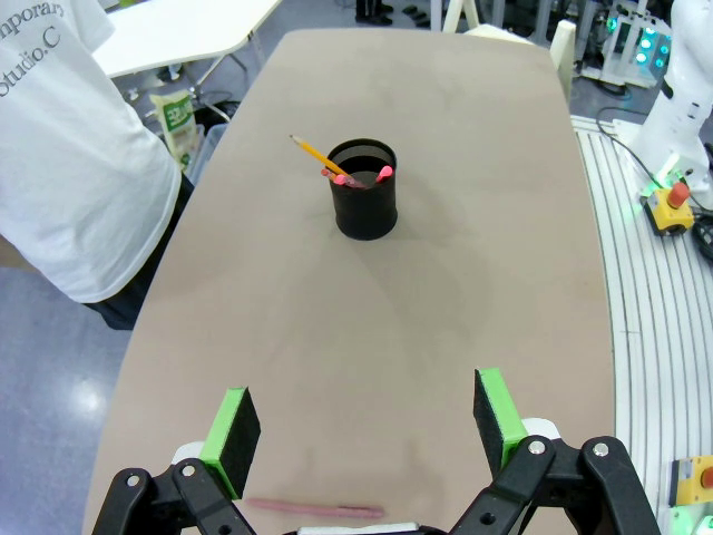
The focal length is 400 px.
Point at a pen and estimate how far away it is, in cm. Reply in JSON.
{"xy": [314, 509], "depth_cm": 36.3}
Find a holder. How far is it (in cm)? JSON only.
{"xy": [364, 203], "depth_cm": 45.5}
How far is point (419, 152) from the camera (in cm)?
59.0
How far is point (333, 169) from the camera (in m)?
0.430
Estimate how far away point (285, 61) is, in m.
0.754
